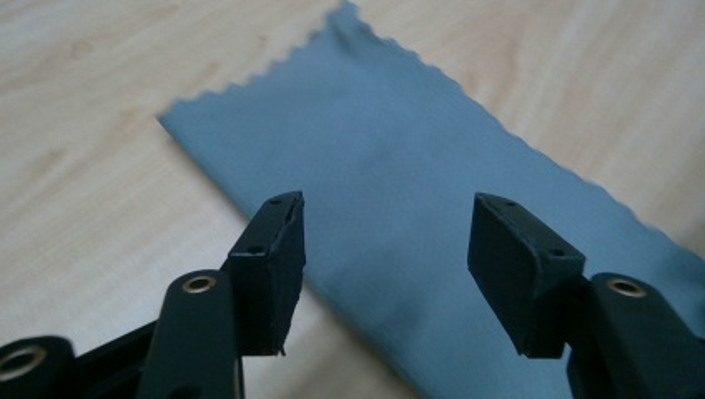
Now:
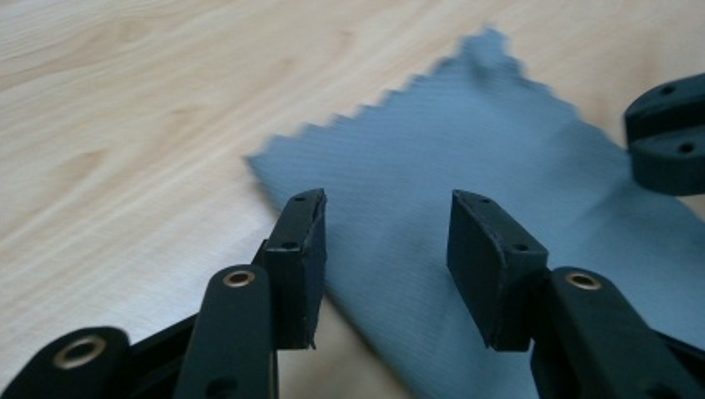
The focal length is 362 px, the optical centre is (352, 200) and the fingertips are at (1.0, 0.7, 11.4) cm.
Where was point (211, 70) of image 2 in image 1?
[149, 78]
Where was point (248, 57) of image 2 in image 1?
[179, 65]
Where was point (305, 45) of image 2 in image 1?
[226, 51]
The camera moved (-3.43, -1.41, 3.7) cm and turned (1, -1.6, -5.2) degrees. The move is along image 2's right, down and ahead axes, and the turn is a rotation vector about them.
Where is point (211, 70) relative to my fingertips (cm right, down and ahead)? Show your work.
Same point in image 1: (149, 78)
Lens distortion: small
With the camera's turn undone = (149, 78) rotated by (-1, 1.6, 5.2) degrees = (175, 70)
Disparity in x = 175 - 211 = -36 px
Pixels from centre = 175 - 352 = -177 px
Depth = (focal length · move right - pixels from centre · move ahead) / disparity = (362 · (-3.43) - (-177) · 3.7) / (-36) = (-1241.66 - (-654.9)) / (-36) = -586.76 / (-36) = 16.3 cm
Right of the camera = (x - centre x) · depth / focal length = (211 - 352) · 16.3 / 362 = -6.3 cm
Down from the camera = (y - centre y) · depth / focal length = (70 - 200) · 16.3 / 362 = -5.9 cm
From the fingertips = (right, down, depth) - fingertips = (-6.3, -5.9, 16.3) - (1.0, 0.7, 11.4) = (-7.3, -6.6, 4.9) cm
Between the fingers? no
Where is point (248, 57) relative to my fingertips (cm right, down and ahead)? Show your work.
Same point in image 1: (179, 65)
Lens distortion: small
With the camera's turn undone = (179, 65) rotated by (-1, 1.6, 5.2) degrees = (205, 59)
Disparity in x = 205 - 248 = -43 px
Pixels from centre = 205 - 352 = -147 px
Depth = (focal length · move right - pixels from centre · move ahead) / disparity = (362 · (-3.43) - (-147) · 3.7) / (-43) = (-1241.66 - (-543.9)) / (-43) = -697.76 / (-43) = 16.2 cm
Right of the camera = (x - centre x) · depth / focal length = (248 - 352) · 16.2 / 362 = -4.7 cm
Down from the camera = (y - centre y) · depth / focal length = (57 - 200) · 16.2 / 362 = -6.4 cm
From the fingertips = (right, down, depth) - fingertips = (-4.7, -6.4, 16.2) - (1.0, 0.7, 11.4) = (-5.7, -7.1, 4.8) cm
Between the fingers? no
